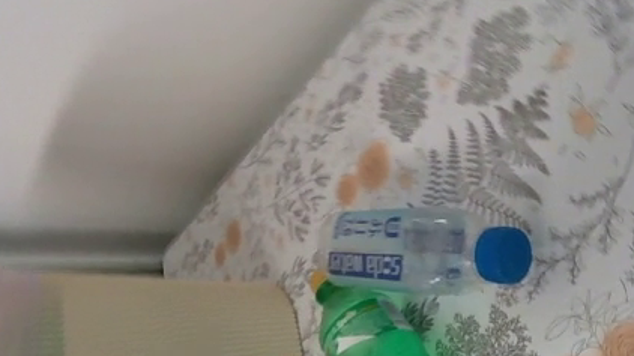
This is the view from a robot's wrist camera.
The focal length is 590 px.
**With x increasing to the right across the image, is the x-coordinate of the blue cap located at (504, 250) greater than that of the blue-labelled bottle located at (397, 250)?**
yes

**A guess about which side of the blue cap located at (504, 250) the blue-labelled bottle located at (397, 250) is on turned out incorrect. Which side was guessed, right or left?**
right

